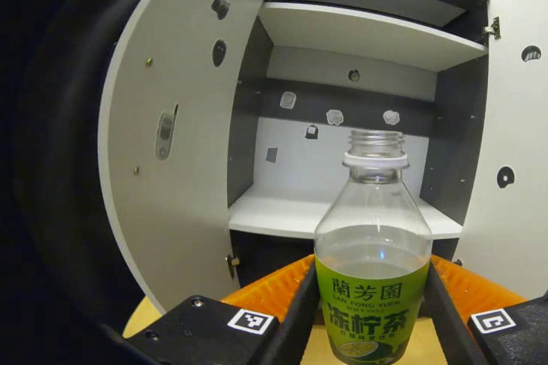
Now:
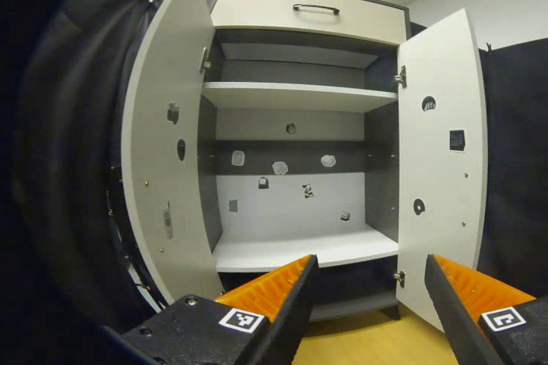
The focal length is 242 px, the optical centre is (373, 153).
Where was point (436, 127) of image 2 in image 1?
[541, 79]
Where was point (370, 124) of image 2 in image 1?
[443, 85]
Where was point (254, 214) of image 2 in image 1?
[294, 167]
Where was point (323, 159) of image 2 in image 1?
[386, 115]
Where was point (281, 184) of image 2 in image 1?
[332, 136]
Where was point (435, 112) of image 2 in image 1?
[540, 63]
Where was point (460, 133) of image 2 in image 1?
out of view
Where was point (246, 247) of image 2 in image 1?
[274, 204]
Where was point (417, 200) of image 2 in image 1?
[505, 169]
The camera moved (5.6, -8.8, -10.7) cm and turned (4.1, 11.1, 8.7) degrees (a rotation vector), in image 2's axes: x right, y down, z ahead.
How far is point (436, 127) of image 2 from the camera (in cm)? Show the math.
In image 1: (541, 79)
Lens distortion: too large to triangulate
Depth ≈ 46.4 cm
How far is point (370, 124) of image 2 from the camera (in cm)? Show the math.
In image 1: (443, 85)
Lens distortion: too large to triangulate
Depth ≈ 79.4 cm
